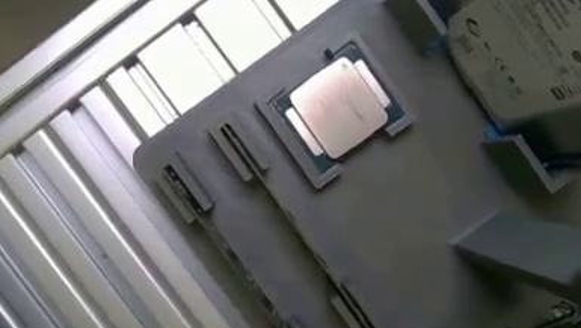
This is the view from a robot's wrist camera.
<question>For the log: distance between the processor chip near (341, 106) and the grey parts holder near (338, 245) (inches)? Tell me briefly.</question>
<answer>Around 3.0 inches.</answer>
<question>Looking at the processor chip near (341, 106), how wide is it (inches)? Tell me briefly.</question>
<answer>Best guess: 1.9 inches.</answer>
